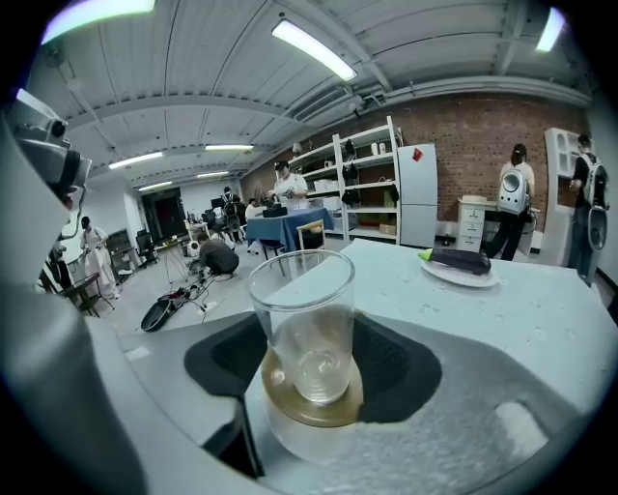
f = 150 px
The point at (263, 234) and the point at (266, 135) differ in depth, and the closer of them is the point at (263, 234).
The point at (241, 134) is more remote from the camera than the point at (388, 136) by 1.08 metres.
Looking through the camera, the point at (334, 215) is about 2.92 metres away.
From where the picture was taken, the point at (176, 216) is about 5.23 metres away.
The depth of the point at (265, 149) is 4.11 metres.
